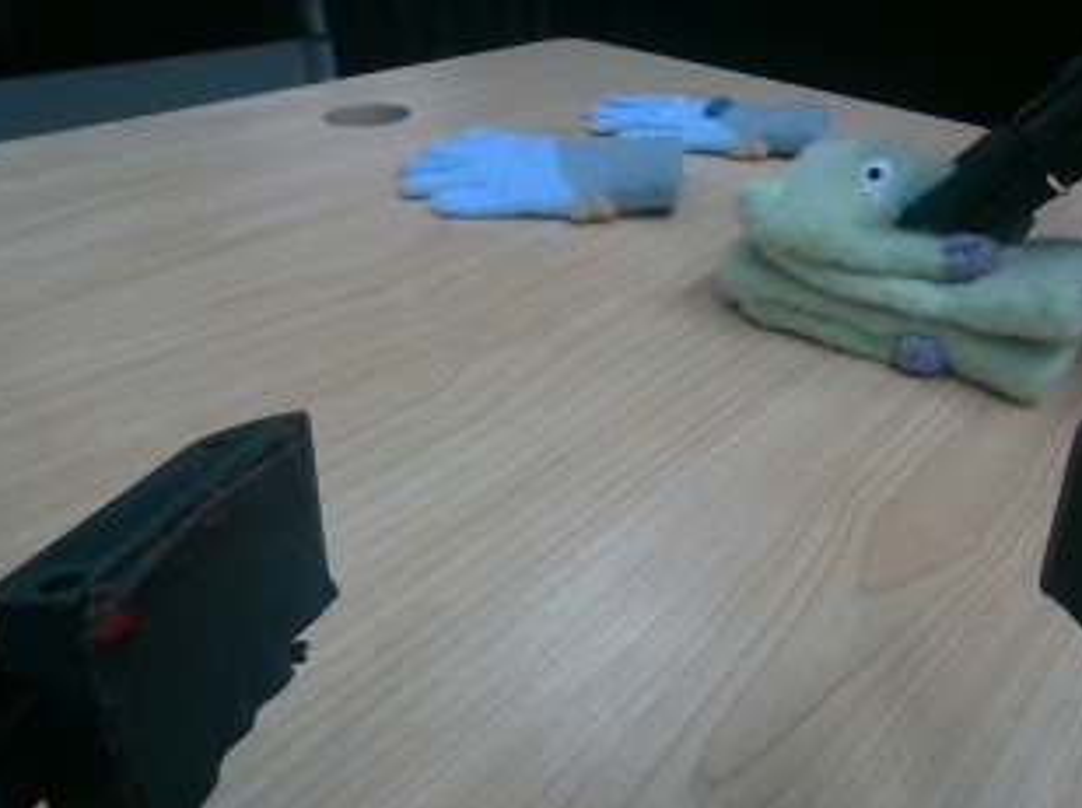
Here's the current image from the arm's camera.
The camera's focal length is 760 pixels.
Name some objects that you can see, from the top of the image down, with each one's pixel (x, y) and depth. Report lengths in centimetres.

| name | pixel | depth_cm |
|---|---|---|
| light blue glove | [702, 124] | 41.2 |
| light blue glove | [477, 173] | 34.6 |

